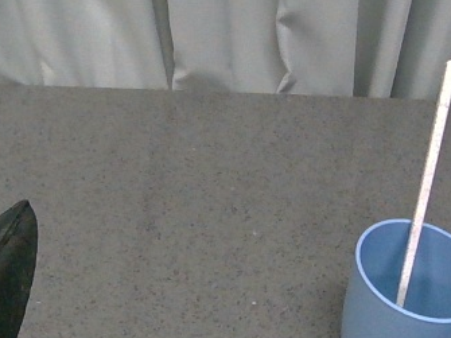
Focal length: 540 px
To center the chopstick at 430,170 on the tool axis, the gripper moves 0.121 metres right and 0.115 metres down.
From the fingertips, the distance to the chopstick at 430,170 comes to 0.246 metres.
